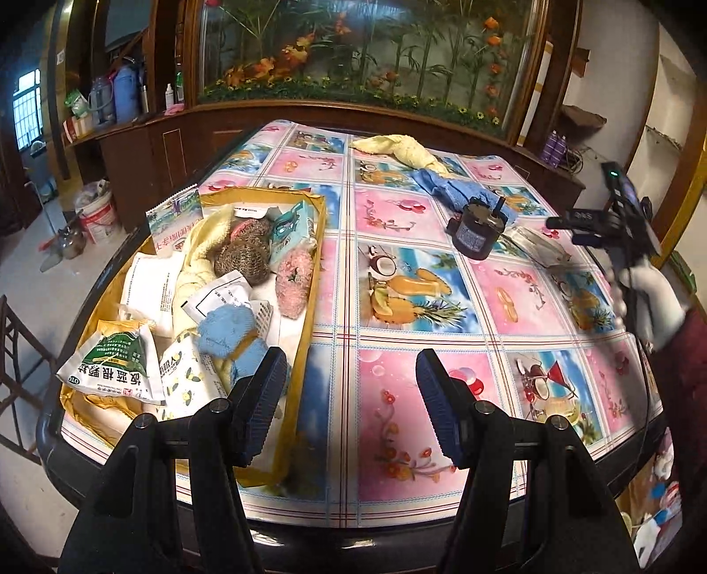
Q1. Seen from the camera, which is farther off, the rolled blue cloth at x=230, y=329 or pixel x=267, y=325?
A1. Pixel x=267, y=325.

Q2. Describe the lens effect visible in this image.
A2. Wide-angle, with fisheye distortion and dark corners.

Q3. depth check: pixel x=385, y=66 beyond the yellow tray at x=314, y=283?
A3. Yep.

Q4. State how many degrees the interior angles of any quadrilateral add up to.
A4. The interior angles of any quadrilateral add up to 360 degrees.

Q5. need distance the rolled blue cloth at x=230, y=329 to the yellow tray at x=314, y=283
A rough figure will do.
A5. 0.07 m.

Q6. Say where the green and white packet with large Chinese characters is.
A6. It is in the yellow-edged box on the left side of the table.

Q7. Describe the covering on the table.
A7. The table has a colourful tablecloth printed with pink and blue squares of fruit, drinks and flowers.

